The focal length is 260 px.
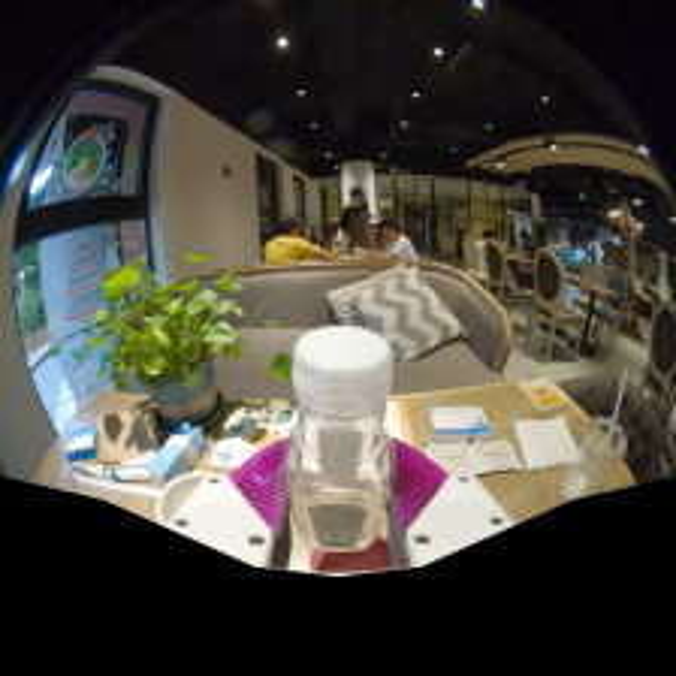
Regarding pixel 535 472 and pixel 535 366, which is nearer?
pixel 535 472

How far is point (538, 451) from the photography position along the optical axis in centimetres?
28.6

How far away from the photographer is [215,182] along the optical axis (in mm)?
1967

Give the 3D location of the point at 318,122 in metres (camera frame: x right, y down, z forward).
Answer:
(-0.294, -3.151, 2.881)

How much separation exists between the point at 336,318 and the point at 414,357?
0.468m

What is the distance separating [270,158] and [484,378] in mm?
4286

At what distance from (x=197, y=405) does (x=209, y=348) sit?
97 millimetres

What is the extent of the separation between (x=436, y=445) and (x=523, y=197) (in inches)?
285.37

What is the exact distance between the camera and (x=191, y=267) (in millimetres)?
1738

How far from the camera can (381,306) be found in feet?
3.617

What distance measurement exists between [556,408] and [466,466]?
26.3 cm

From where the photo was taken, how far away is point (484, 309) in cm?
99.1

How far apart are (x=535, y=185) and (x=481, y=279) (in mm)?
4168

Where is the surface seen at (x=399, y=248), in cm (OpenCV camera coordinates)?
(61.9, -88.9, 251.3)

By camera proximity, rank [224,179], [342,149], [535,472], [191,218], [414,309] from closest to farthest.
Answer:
[535,472] < [414,309] < [191,218] < [224,179] < [342,149]

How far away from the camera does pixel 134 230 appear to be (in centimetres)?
119.3

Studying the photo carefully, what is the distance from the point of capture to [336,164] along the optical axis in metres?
4.716

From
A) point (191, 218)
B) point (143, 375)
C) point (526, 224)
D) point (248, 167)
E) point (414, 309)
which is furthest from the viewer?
point (526, 224)

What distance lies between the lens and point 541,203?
4.355 metres

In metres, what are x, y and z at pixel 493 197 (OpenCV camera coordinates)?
(3.826, -3.444, 4.980)

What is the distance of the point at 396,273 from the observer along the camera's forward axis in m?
1.225

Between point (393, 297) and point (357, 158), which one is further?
point (357, 158)

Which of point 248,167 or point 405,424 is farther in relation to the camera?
point 248,167
